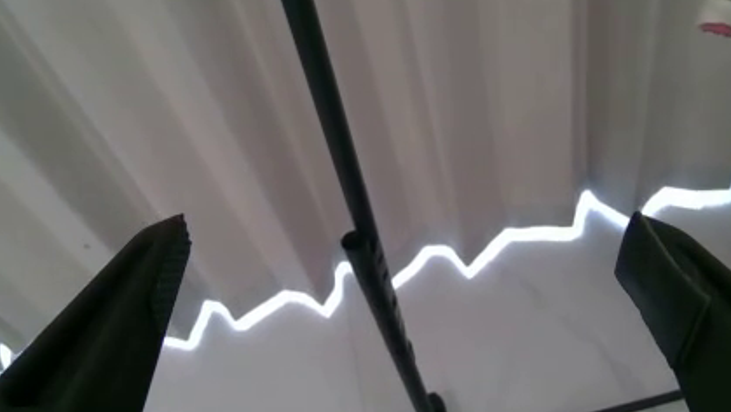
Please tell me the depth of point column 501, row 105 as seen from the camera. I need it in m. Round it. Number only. 1.14
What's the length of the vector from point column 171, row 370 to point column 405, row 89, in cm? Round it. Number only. 84
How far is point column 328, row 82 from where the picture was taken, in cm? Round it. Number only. 38
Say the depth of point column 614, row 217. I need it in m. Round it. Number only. 1.34
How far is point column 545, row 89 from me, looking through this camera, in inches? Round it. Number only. 44
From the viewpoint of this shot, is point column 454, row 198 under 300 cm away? Yes.
